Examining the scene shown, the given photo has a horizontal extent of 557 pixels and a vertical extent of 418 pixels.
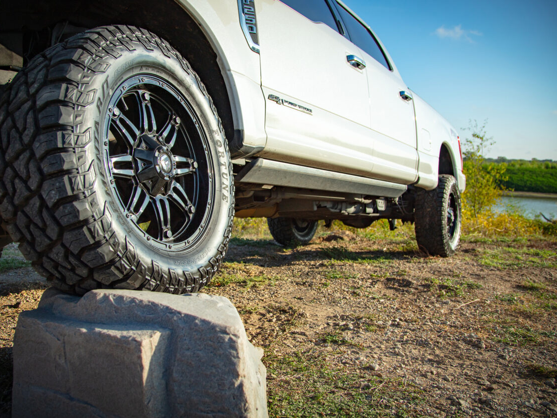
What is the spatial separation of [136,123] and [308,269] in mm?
2259

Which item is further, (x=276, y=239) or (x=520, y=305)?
(x=276, y=239)

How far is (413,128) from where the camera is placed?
12.9 feet

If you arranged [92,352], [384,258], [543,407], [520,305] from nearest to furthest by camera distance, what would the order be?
1. [92,352]
2. [543,407]
3. [520,305]
4. [384,258]

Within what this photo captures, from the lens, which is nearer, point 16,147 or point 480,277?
point 16,147

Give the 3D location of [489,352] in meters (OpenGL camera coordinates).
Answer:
(0.96, -0.65, -1.86)

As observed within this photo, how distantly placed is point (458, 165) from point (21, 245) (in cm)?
539

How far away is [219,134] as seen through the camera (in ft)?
5.91

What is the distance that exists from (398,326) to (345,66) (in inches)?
69.1

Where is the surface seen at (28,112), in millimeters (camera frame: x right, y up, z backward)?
(-776, 299, -1185)

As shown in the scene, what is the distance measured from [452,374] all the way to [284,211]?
2106 millimetres

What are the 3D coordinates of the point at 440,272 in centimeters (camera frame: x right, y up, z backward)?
(147, -58, -371)

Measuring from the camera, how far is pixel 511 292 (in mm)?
3100

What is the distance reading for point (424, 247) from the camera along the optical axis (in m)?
4.65

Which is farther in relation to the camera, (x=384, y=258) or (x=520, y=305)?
(x=384, y=258)

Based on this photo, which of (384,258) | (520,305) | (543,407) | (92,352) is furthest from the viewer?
(384,258)

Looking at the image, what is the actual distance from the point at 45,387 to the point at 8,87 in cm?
97

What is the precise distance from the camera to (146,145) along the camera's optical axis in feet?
5.05

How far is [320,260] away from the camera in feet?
13.8

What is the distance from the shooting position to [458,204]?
17.1 ft

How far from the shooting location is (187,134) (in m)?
1.73

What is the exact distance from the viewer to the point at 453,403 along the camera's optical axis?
138 cm

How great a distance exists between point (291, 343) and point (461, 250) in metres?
4.59
